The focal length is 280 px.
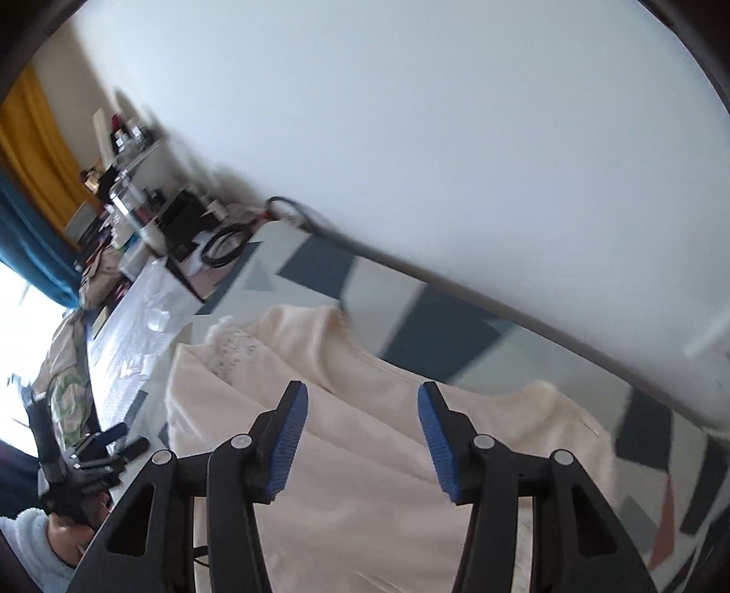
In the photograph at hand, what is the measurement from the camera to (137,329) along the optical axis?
406 millimetres

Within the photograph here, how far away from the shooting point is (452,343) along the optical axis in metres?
0.265

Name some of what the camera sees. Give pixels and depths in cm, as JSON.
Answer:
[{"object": "garment", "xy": [365, 510], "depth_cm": 19.9}]

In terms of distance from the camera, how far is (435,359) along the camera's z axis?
0.262 metres

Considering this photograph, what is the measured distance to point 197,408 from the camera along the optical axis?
24.4 cm

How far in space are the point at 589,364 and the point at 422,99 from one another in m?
0.283

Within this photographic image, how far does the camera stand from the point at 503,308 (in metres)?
0.281

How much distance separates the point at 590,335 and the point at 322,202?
1.165ft

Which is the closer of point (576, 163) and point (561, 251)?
point (576, 163)

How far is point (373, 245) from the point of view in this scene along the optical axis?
13.85 inches

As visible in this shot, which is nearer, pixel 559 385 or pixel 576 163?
pixel 576 163

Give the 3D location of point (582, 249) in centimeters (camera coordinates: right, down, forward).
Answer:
(17.3, -5.0, 16.5)

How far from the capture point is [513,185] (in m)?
0.172

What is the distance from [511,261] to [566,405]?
0.476 ft

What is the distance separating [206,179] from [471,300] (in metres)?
0.595

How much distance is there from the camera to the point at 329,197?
12.96 inches

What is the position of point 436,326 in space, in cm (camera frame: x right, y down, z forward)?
(7.6, 1.4, 27.9)

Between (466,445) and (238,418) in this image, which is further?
(238,418)
